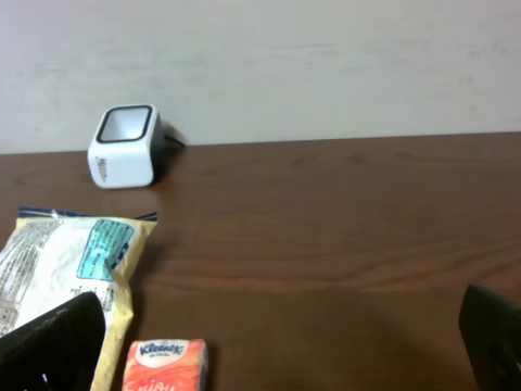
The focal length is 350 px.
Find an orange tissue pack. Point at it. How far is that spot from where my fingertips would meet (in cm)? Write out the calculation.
Where the fingertips would meet: at (273, 323), depth ≈ 9.5 cm
Orange tissue pack: at (165, 362), depth ≈ 22.7 cm
Forward = object depth − fingertip depth = 22.7 − 9.5 = 13.2 cm
Right of the fingertips ≈ -7.1 cm
Down from the fingertips ≈ 7.4 cm
Total distance = √(forward² + right² + down²) = √(13.2² + (-7.1)² + 7.4²) = 16.7 cm
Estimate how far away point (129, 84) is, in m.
0.570
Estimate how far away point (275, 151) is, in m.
0.580
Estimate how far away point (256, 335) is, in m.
0.281
